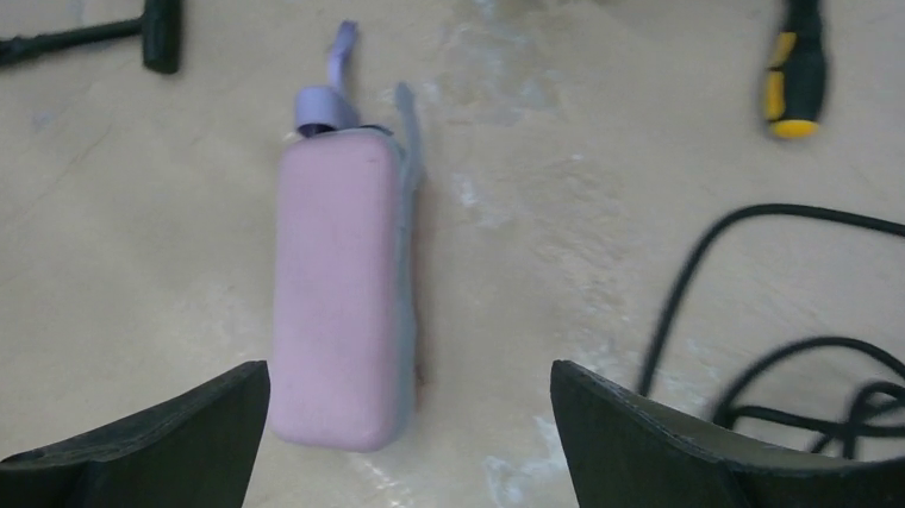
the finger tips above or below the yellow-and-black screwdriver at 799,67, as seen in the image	below
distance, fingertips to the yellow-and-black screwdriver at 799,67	11.3 inches
